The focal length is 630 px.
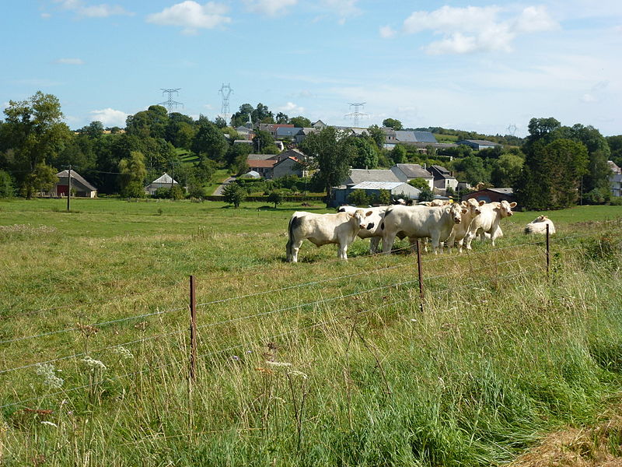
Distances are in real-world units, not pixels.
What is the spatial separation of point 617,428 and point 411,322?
3316 millimetres

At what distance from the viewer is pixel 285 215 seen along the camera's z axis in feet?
223

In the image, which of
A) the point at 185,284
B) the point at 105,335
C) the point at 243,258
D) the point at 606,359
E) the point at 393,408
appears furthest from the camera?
the point at 243,258

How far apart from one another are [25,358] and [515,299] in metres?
7.54

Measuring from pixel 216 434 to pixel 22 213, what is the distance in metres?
54.4

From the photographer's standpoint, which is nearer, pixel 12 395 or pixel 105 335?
pixel 12 395

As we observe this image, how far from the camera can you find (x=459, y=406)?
5.65m

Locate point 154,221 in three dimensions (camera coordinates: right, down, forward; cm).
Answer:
(-1294, -100, 5206)

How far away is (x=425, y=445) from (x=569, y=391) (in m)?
1.77

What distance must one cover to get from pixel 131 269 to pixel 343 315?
11281 millimetres

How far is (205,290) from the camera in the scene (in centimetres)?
1439

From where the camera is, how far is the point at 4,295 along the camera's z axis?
15336 mm

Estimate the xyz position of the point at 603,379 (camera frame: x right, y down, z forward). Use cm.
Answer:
(300, 149, 645)

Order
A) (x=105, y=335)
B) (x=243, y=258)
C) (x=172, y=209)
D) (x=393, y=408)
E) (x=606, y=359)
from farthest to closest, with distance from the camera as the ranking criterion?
(x=172, y=209), (x=243, y=258), (x=105, y=335), (x=606, y=359), (x=393, y=408)

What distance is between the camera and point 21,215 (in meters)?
52.2

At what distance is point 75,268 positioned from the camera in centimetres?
1952

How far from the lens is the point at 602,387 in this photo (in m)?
6.22

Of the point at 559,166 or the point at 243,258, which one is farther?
the point at 559,166

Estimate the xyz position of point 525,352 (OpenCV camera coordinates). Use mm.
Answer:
(2268, 1259, 6648)

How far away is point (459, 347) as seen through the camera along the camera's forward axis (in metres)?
6.79

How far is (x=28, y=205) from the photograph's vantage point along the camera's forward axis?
66.3m

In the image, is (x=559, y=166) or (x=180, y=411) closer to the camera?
(x=180, y=411)

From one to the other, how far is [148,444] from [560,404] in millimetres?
3706
